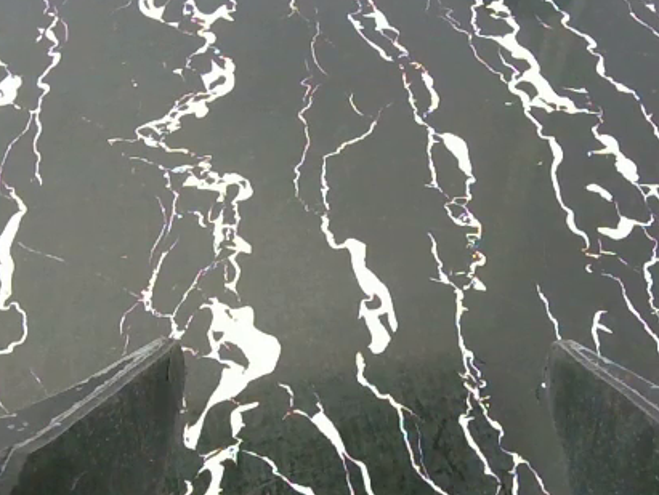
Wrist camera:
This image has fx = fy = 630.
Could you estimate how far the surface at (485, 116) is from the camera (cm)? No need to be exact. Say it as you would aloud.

thirty centimetres

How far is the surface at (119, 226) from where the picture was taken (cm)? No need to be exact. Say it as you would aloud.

twenty-seven centimetres

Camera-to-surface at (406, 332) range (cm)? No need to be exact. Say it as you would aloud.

twenty-four centimetres

